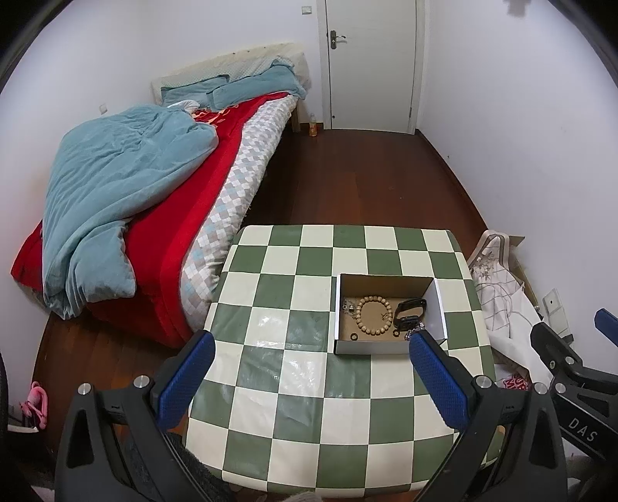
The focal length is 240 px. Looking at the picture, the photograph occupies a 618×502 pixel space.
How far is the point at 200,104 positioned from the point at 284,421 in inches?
85.26

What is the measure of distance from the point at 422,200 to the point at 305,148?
1.072 m

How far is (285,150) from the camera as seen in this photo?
1.839 metres

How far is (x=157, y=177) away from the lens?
60.4 centimetres

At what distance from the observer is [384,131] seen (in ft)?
6.799

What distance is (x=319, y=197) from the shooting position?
1.387 metres

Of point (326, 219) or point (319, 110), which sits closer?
point (326, 219)

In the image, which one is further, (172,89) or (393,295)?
(172,89)

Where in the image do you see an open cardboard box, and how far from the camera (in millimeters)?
(439, 309), 351 millimeters

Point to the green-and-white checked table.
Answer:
(309, 371)

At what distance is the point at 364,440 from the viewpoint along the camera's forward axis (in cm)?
29.1

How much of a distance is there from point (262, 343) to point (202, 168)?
66.2 cm

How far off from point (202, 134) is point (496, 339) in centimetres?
130.1

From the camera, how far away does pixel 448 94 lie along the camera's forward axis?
1213mm

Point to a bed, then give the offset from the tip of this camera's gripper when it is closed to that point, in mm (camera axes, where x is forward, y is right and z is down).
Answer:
(185, 216), offset (445, -340, -158)

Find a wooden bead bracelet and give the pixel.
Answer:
(374, 315)

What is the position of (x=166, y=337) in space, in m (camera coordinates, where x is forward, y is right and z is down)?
(0.580, -0.424, 0.222)

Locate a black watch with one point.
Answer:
(411, 311)

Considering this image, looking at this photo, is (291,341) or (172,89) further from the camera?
(172,89)

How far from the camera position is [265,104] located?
1310 mm

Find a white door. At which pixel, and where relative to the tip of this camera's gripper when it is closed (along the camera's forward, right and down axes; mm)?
(371, 62), offset (1370, 537, -1808)

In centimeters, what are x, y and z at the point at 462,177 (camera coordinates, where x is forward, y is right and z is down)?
(131.1, 103.7, -57.9)

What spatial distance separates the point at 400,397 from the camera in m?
0.330
